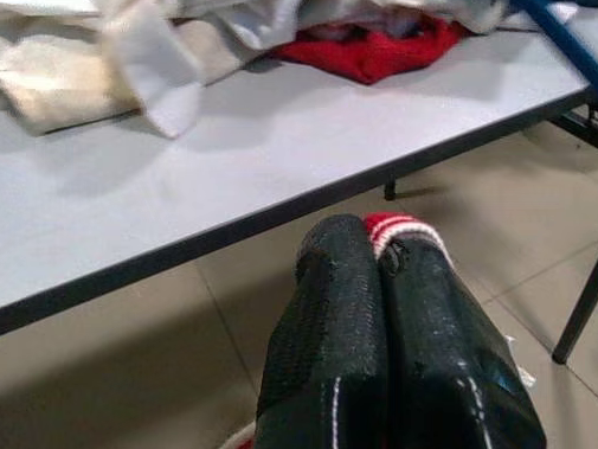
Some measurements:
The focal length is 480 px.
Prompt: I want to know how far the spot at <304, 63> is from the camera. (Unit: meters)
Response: 0.361 m

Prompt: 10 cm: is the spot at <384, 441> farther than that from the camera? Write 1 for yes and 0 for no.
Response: 0

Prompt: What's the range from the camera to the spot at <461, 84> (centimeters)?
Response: 33.6 cm

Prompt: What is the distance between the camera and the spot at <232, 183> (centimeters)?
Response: 25.9 cm

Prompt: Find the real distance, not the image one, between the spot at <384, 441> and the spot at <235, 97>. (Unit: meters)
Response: 0.278 m

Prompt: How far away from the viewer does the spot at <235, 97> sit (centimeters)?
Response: 31.3 cm

